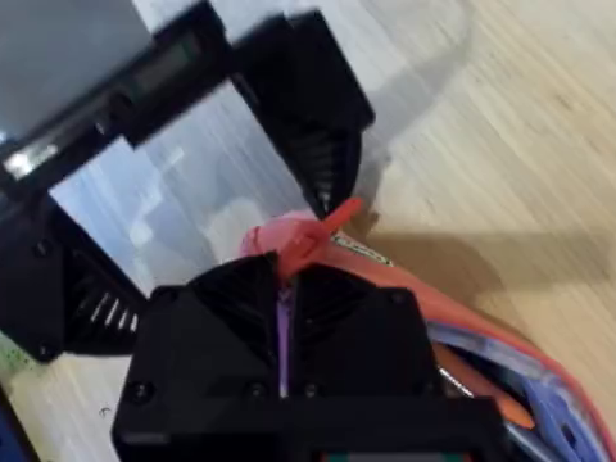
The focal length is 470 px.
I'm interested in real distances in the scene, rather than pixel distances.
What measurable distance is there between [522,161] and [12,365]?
38.8cm

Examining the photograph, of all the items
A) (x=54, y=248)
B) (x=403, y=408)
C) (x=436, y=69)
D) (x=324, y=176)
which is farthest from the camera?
(x=436, y=69)

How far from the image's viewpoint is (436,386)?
13.2 cm

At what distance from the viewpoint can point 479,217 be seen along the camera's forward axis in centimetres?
29.8

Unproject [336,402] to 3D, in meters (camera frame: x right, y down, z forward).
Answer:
(0.007, 0.042, 0.116)

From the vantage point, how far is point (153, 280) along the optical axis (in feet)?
1.085

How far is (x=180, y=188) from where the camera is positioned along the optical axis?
330 millimetres

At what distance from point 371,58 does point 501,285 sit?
167 mm

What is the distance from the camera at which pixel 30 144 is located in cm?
15.7

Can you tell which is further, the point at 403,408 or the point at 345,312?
the point at 345,312

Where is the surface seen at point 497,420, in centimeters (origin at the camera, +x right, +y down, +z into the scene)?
(4.2, 4.2, 10.8)

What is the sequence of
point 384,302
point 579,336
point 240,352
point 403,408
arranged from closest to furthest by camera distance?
point 403,408 → point 240,352 → point 384,302 → point 579,336

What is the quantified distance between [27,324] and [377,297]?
0.145 meters

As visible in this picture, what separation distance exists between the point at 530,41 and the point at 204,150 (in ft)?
0.727

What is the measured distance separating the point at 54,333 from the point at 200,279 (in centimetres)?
7.7

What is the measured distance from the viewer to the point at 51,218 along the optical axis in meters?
0.185

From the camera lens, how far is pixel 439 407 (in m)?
0.112

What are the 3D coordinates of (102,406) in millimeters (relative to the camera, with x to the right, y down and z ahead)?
(-149, 127, 332)

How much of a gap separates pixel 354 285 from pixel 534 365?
95 millimetres

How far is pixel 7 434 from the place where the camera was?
13.17 inches

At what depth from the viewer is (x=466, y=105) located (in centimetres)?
30.3

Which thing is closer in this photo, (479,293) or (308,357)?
(308,357)

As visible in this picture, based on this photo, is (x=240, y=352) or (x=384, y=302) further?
(x=384, y=302)
